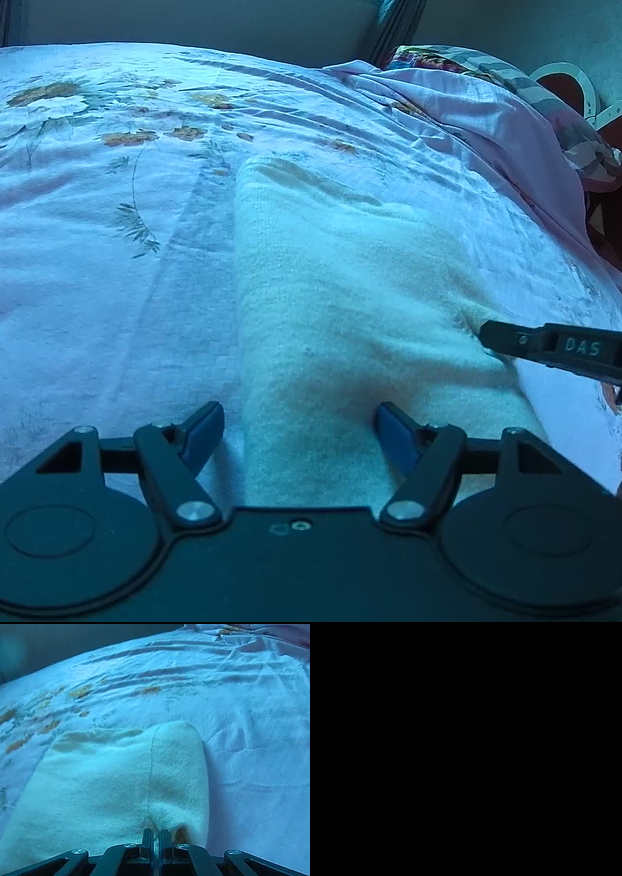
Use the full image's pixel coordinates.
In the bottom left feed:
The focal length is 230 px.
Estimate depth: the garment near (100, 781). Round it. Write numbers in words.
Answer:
Twenty-three centimetres.
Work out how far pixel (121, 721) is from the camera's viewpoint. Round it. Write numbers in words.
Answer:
Thirty-six centimetres.
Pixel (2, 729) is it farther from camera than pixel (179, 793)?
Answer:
Yes.
